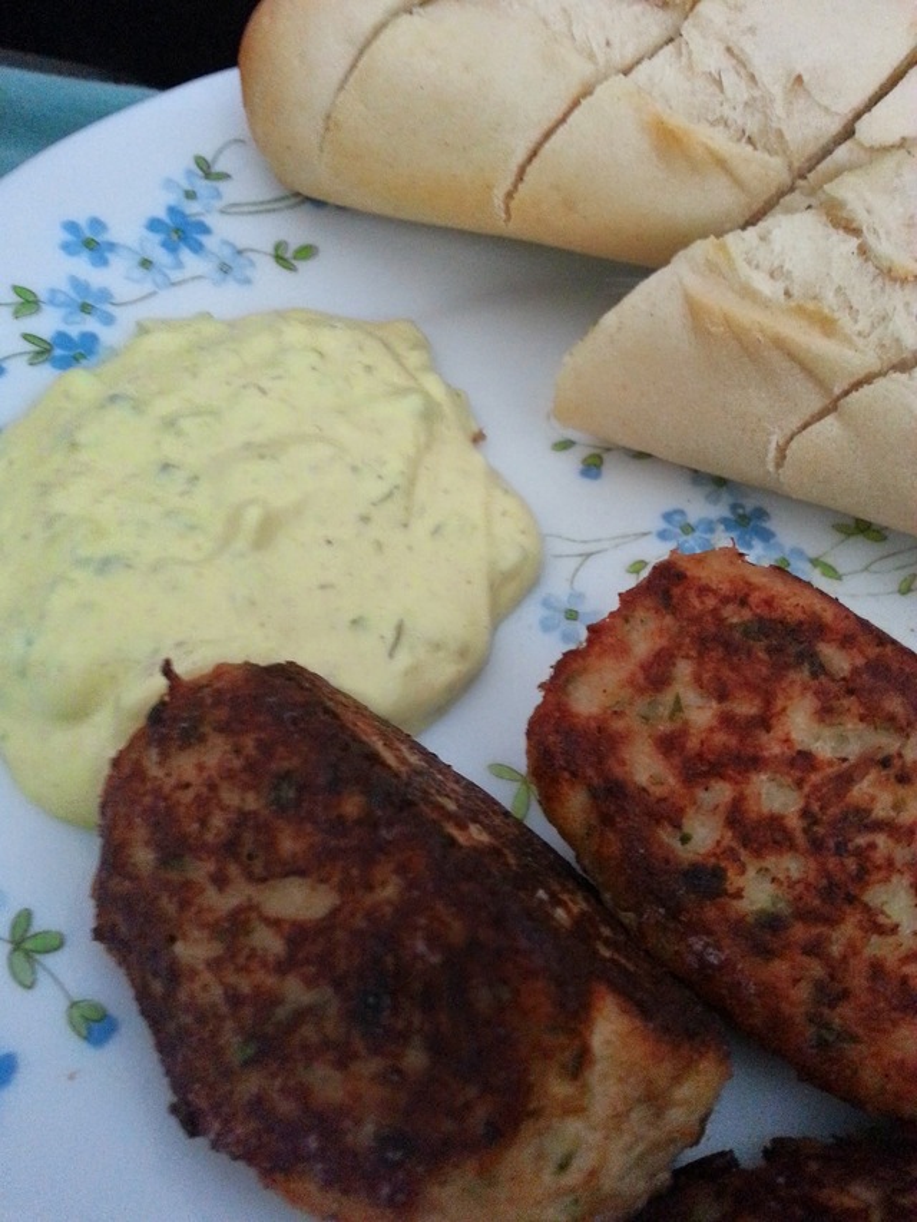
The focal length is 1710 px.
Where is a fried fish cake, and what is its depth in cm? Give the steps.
Pixel: (386, 969)
Opposite edges: (119, 754), (652, 1188)
Span in the image = √((652 − 119)² + (1188 − 754)²) = 687 px
Real span ≈ 7.5 cm
Distance from the camera = focal length × real span / span in the image = 1710 × 7.5 / 687 = 18.7 cm
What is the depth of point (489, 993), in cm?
17.8
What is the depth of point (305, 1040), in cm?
18.4
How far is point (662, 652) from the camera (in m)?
0.22
